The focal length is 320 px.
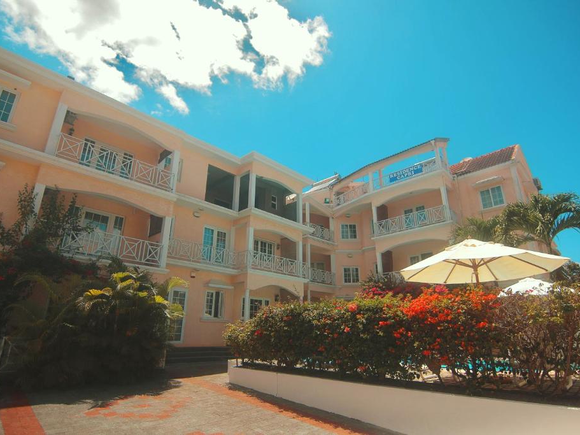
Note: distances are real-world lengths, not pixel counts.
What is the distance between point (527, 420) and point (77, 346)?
8.87 metres

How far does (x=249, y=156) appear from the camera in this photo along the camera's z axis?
1786cm

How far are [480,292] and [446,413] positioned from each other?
1.84 meters

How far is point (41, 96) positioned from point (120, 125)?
2.91 m

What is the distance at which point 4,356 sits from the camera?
7.81m

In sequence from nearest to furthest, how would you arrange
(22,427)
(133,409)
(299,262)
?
(22,427), (133,409), (299,262)

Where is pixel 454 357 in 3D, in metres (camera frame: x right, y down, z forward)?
(2.43, 2.07, 4.85)

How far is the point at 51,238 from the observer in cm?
1023

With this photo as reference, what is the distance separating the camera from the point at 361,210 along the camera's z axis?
24.3 m

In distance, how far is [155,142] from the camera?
1516 centimetres

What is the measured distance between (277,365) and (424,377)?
12.0 feet

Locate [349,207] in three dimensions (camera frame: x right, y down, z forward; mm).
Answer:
(4293, -726, 23397)

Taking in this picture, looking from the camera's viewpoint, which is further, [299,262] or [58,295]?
[299,262]

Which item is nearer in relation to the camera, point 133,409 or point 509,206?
point 133,409

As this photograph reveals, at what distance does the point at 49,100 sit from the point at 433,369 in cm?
1520

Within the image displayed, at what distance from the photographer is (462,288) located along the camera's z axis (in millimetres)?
5872

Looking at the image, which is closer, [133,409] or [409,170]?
[133,409]

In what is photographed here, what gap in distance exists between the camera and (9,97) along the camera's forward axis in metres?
11.4

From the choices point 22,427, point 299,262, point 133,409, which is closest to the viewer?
point 22,427

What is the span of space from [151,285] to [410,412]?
759cm

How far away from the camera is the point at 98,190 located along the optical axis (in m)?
12.3

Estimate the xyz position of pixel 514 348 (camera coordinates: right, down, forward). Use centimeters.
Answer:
(310, 181, 455)

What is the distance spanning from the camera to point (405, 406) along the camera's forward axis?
16.9ft
